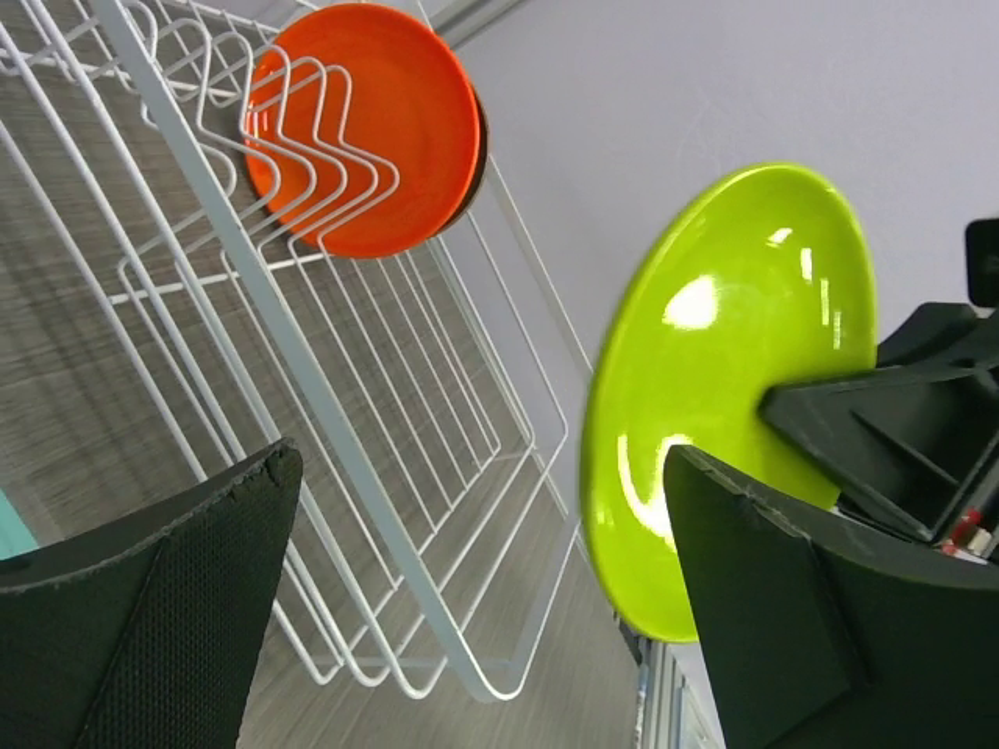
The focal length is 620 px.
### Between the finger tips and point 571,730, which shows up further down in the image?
point 571,730

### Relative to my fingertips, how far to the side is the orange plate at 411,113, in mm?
left by 50 mm

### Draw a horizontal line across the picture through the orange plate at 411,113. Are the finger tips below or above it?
below

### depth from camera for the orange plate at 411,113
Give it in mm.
382 mm

